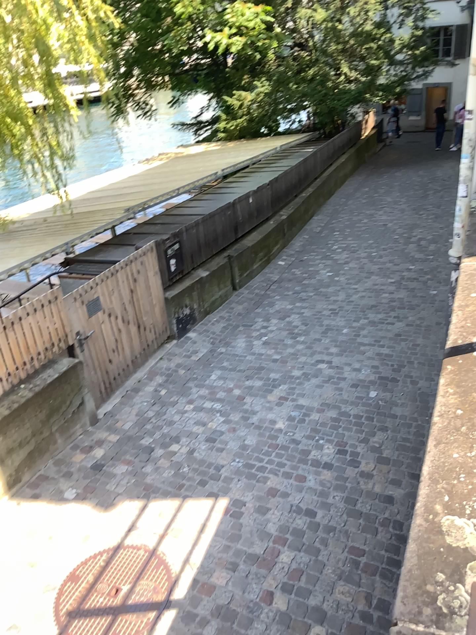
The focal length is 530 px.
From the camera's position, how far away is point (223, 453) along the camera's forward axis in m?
4.33

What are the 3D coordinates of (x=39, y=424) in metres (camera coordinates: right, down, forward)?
(-1.60, 0.87, 4.23)

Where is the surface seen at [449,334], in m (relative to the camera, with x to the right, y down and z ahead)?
(0.94, 0.09, 2.35)

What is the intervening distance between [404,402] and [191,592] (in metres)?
2.51

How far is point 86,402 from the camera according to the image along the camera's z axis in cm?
480

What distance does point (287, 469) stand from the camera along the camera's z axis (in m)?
4.09

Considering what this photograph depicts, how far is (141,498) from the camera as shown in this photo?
12.9 ft

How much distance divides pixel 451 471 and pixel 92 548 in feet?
8.83

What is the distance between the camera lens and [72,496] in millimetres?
4000

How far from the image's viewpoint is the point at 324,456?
417 cm

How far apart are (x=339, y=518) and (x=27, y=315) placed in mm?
2766

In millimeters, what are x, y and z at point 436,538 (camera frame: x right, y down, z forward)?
(555, 626, 1485)

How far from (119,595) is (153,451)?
138cm

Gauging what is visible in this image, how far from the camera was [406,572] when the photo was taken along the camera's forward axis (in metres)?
1.43

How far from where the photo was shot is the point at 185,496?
393 centimetres

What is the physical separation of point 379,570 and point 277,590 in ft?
2.03

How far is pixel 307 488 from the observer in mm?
3863
